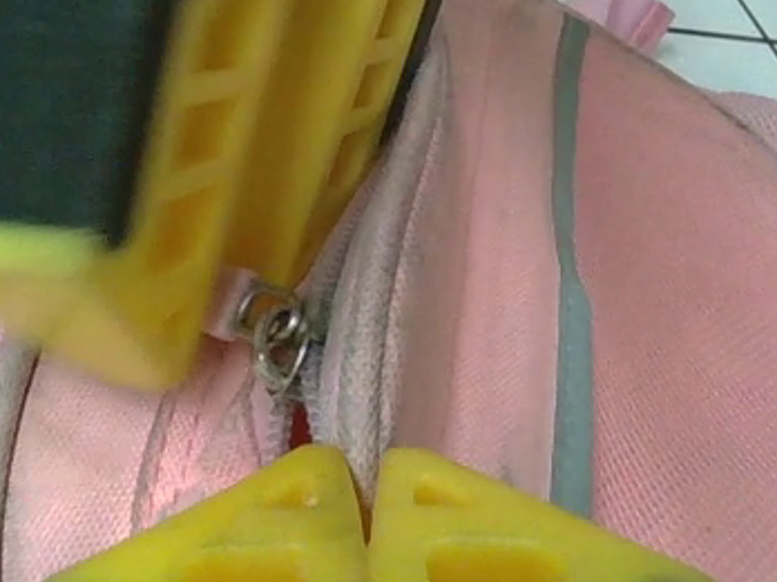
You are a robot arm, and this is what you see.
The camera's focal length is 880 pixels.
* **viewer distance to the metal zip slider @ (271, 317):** 12 cm.
